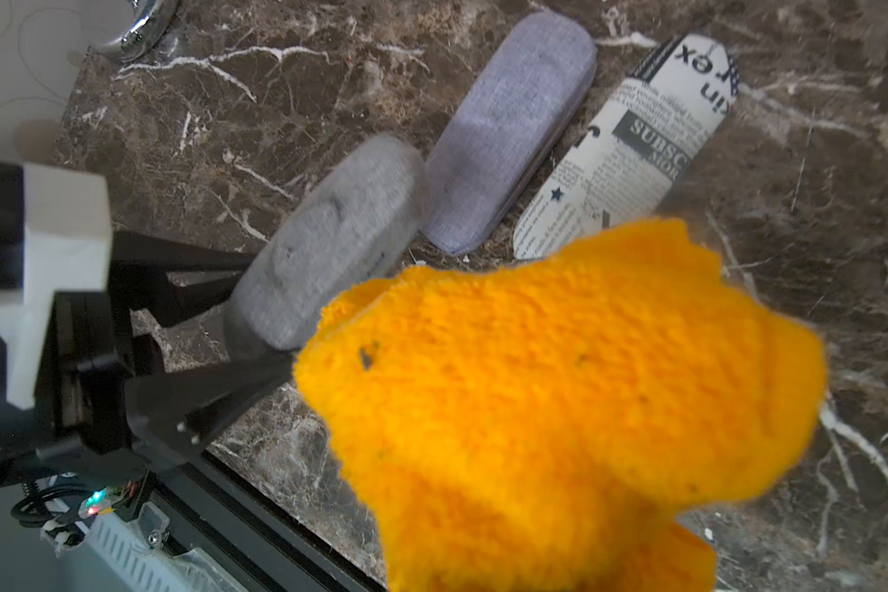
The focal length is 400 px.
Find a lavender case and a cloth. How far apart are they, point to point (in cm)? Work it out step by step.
Lavender case: pixel (515, 135), depth: about 25.2 cm
Cloth: pixel (563, 398), depth: about 6.4 cm
Gap across the image: about 10.8 cm
Depth gap = 25.2 - 6.4 = 18.8 cm
Straight-line distance = sqrt(gap across the image^2 + depth gap^2) = sqrt(10.8^2 + 18.8^2) = 21.7 cm
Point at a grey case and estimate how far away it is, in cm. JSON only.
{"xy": [330, 245], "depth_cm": 20.3}
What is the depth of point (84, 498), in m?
0.39
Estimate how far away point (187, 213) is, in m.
0.39
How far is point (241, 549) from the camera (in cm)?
32.1
